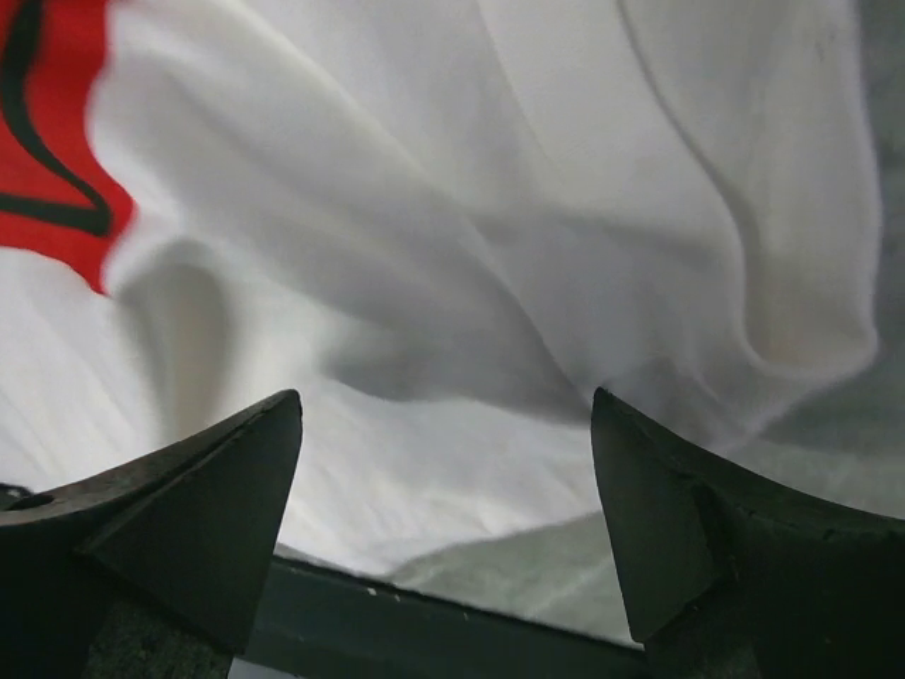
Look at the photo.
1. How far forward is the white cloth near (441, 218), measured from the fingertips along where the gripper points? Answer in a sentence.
The forward offset of the white cloth near (441, 218) from the gripper's fingertips along the approach axis is 2.3 centimeters.
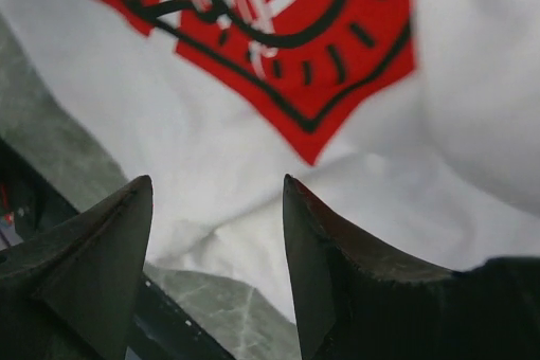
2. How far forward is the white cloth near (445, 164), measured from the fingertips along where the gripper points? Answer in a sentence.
The forward offset of the white cloth near (445, 164) from the gripper's fingertips along the approach axis is 3.3 centimeters.
